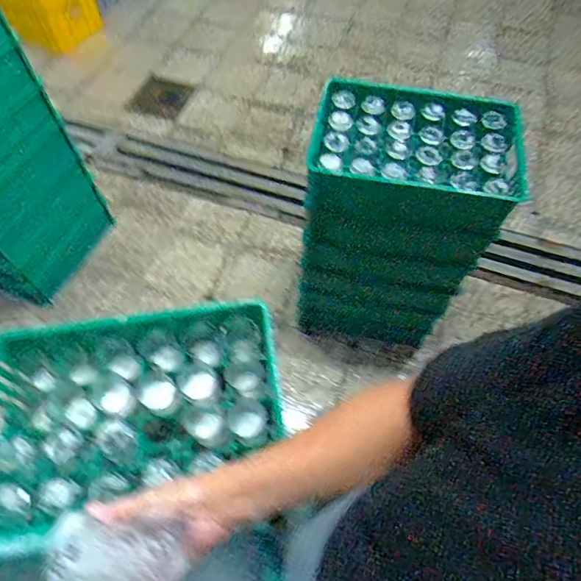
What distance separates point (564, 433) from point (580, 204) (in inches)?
88.11

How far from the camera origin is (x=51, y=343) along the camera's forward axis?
2.557 feet

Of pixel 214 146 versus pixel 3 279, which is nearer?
pixel 3 279

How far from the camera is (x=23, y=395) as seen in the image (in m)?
0.765

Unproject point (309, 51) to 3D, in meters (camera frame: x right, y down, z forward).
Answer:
(0.098, -1.198, 2.218)

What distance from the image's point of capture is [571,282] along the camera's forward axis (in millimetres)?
2003

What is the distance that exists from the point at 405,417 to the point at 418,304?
1.118m

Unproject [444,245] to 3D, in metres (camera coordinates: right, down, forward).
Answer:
(0.419, -0.123, 1.204)

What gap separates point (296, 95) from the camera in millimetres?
2179

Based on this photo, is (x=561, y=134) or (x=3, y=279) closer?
(x=3, y=279)

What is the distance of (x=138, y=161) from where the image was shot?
2038 mm

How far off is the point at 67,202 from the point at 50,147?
0.686 ft

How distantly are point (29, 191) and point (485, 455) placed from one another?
64.92 inches

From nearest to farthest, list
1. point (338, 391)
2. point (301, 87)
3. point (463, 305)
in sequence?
point (338, 391), point (463, 305), point (301, 87)

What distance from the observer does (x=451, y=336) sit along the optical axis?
1.670 metres

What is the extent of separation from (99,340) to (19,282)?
1049 millimetres

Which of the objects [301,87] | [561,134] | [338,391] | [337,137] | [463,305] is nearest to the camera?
[337,137]

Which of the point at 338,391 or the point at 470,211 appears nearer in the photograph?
the point at 470,211

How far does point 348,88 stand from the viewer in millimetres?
1015

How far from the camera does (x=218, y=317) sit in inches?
30.90

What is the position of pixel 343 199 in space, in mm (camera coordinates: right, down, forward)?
(128, -218, 1062)

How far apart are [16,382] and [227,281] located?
3.300 feet

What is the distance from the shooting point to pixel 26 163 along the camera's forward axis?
4.857ft
